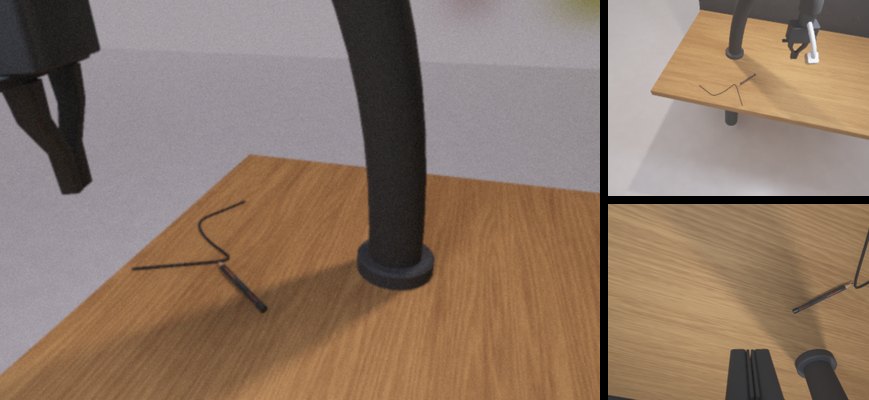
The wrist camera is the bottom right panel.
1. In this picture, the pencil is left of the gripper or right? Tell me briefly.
For the pencil, it's right.
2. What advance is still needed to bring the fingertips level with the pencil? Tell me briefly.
About 18.8 centimeters.
